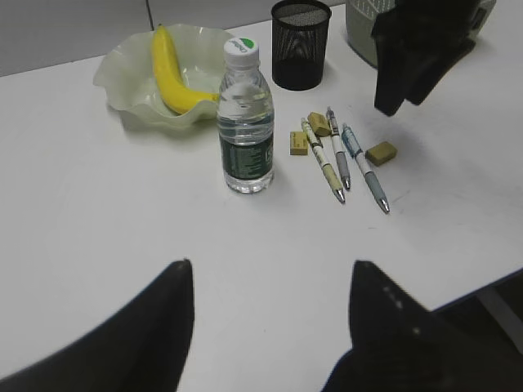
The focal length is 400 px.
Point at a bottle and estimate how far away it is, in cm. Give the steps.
Pixel: (246, 110)
Opposite edges: (217, 115), (273, 115)
Size in pixels = 273 - 217 = 56 px
True size ≈ 5.4 cm
Distance = focal length * true size / size in pixels = 400 * 5.4 / 56 = 38.6 cm
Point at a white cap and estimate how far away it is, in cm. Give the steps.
Pixel: (240, 51)
Opposite edges: (224, 53), (258, 53)
Size in pixels = 258 - 224 = 34 px
True size ≈ 2.9 cm
Distance = focal length * true size / size in pixels = 400 * 2.9 / 34 = 34.1 cm
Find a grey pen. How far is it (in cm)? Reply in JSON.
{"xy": [347, 135], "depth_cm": 50.9}
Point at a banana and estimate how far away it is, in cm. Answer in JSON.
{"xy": [181, 98], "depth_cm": 52.3}
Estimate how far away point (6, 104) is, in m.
0.569
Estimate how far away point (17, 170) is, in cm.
48.2
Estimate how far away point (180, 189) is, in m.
0.459
